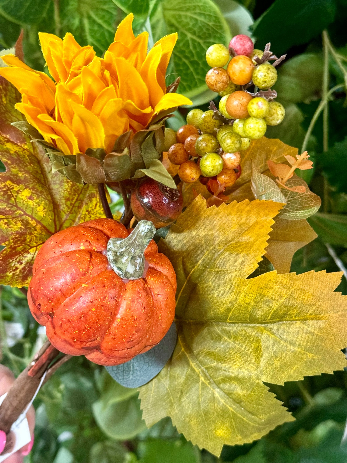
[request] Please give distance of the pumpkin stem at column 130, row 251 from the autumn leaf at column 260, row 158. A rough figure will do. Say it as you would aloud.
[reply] eleven centimetres
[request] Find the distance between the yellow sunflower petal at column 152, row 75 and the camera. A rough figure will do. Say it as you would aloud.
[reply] twenty-three centimetres
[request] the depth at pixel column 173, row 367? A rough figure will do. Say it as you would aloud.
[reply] twenty-nine centimetres
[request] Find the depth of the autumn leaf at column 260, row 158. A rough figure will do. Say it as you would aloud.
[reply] twenty-nine centimetres
